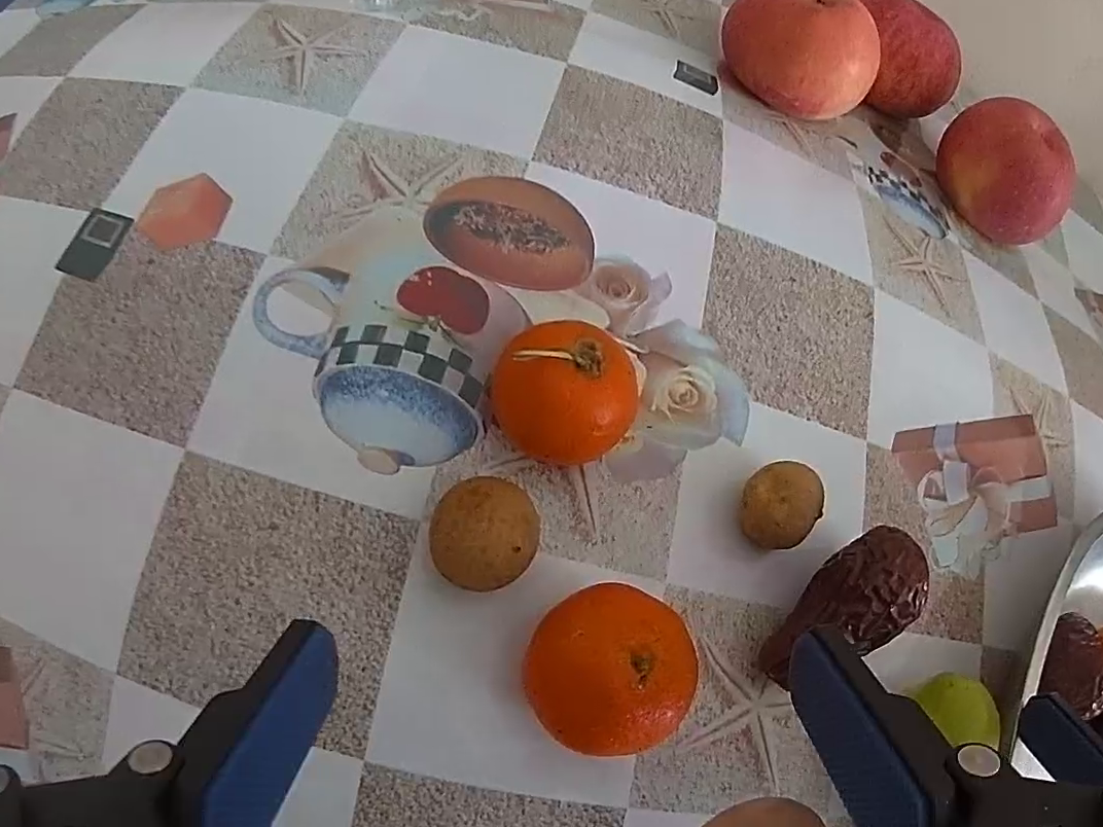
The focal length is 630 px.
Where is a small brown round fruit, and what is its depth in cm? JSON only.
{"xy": [487, 527], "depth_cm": 13.7}
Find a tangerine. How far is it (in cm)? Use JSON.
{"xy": [607, 657], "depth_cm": 12.5}
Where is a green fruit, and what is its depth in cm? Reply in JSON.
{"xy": [961, 708], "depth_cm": 14.1}
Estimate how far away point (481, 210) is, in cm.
18.5
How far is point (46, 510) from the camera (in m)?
0.127
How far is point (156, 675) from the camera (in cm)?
12.4
